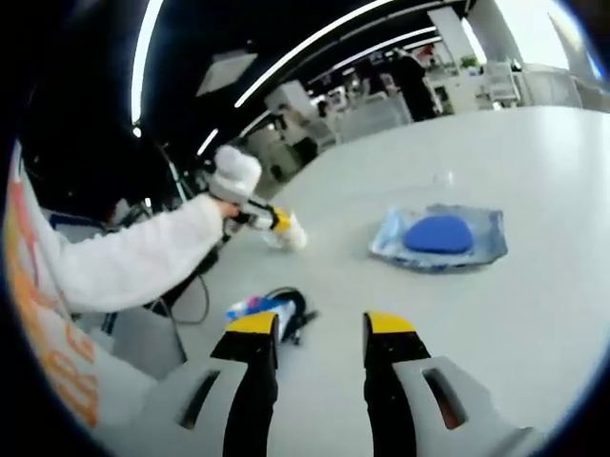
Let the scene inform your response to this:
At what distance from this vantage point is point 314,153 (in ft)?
10.81

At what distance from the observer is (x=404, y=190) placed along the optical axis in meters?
0.42

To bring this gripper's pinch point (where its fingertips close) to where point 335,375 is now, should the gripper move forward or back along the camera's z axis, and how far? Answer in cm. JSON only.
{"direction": "forward", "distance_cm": 5.9}

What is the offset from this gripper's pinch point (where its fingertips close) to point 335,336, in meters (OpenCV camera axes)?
(0.016, 0.094, 0.107)

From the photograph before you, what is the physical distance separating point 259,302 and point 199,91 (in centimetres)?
352.8

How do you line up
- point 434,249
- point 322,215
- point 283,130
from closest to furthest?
point 434,249
point 322,215
point 283,130

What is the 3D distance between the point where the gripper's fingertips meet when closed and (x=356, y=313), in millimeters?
145

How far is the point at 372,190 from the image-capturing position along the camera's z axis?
0.49 m

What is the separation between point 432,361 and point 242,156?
0.990 ft

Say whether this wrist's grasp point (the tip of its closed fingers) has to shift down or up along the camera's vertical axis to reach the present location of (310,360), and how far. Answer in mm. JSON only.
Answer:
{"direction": "down", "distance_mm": 124}

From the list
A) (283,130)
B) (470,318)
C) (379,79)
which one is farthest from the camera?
(283,130)

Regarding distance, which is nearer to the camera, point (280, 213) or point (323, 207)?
point (280, 213)

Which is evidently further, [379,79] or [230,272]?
[379,79]

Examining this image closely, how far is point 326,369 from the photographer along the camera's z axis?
0.20m

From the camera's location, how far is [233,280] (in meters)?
0.49

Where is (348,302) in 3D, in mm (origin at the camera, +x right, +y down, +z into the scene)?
(47, 114, 272)

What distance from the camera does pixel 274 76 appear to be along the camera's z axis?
3749 mm

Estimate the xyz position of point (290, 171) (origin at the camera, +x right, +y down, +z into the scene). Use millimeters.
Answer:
(-566, -1148, 4407)

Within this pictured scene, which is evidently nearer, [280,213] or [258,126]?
[280,213]

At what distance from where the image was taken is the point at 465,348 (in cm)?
13.2

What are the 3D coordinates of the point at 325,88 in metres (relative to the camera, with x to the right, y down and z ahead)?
(0.178, -2.427, 3.041)

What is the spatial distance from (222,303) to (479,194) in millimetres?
604

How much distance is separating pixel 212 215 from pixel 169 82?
3264 millimetres

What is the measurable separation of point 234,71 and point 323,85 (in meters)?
1.58

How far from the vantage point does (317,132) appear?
2.99 m

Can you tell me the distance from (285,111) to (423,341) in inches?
144.15

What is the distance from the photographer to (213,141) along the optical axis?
4.33m
